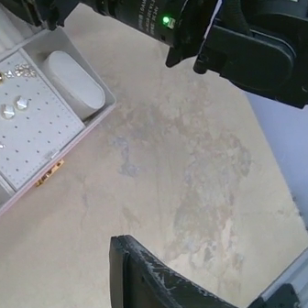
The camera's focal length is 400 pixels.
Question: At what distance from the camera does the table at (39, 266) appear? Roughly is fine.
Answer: Depth: 382 mm.

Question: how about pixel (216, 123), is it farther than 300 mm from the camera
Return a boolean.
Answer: true

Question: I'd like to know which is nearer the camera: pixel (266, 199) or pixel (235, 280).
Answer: Looks like pixel (235, 280).

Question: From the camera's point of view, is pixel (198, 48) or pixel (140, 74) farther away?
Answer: pixel (140, 74)

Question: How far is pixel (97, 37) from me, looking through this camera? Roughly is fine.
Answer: It's about 553 mm away.

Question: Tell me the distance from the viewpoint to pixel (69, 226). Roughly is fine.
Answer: Estimated at 423 mm.

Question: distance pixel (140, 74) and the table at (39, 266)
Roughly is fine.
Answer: Roughly 324 mm.

